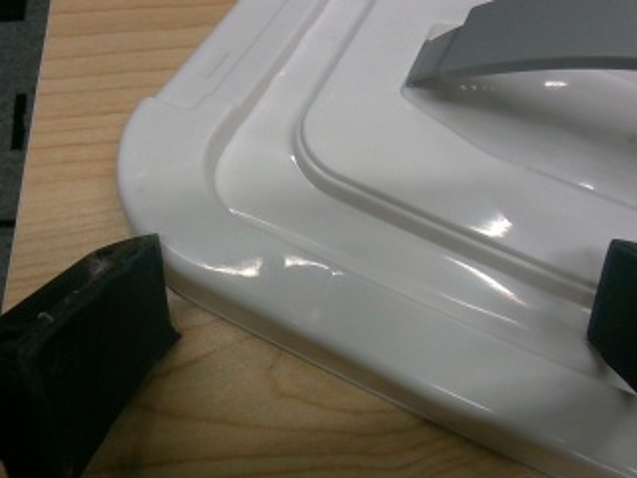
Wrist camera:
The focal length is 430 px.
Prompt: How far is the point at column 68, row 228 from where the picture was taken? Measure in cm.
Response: 11.5 centimeters

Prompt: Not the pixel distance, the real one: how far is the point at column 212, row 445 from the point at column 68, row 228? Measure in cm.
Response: 6.7 centimeters

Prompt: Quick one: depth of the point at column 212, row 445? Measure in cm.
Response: 9.3 centimeters

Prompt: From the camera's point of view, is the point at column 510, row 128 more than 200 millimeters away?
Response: no

